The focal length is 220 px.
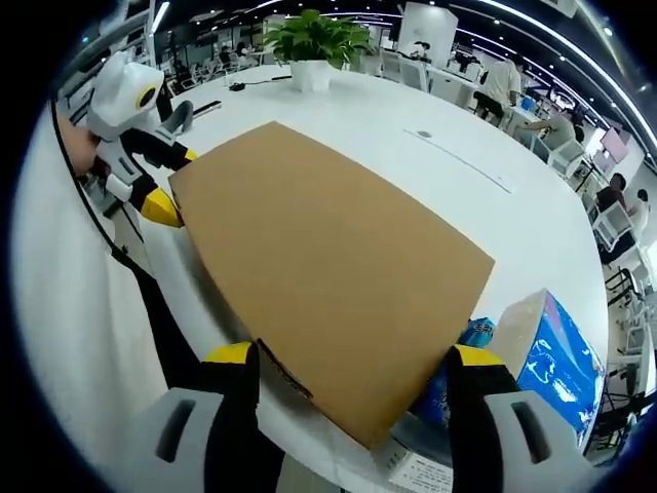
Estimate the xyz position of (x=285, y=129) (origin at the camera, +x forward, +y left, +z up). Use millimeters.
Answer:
(219, 70, 142)

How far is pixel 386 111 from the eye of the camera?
1.719ft

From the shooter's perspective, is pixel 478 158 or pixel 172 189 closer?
pixel 172 189

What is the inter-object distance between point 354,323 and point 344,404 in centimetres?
4.2

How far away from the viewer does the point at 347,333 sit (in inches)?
4.07

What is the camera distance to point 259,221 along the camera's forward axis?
14.0 cm

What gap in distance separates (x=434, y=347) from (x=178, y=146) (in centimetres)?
31.2

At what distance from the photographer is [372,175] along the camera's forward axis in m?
0.170

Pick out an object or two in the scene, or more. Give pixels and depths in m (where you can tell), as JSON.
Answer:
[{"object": "potted green plant", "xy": [313, 46]}, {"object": "counter", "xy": [493, 216], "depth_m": 0.312}]

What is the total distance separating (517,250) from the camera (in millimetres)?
276

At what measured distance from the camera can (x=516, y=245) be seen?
0.281m

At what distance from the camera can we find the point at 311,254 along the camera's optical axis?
0.419 feet

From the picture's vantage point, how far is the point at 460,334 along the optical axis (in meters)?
0.104

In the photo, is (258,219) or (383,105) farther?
(383,105)

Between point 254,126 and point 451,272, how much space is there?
0.513 m

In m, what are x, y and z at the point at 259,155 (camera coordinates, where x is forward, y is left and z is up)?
(0.189, 0.086, 0.095)

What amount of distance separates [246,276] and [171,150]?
203mm

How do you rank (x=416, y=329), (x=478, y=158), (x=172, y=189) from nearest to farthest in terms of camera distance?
(x=416, y=329) → (x=172, y=189) → (x=478, y=158)
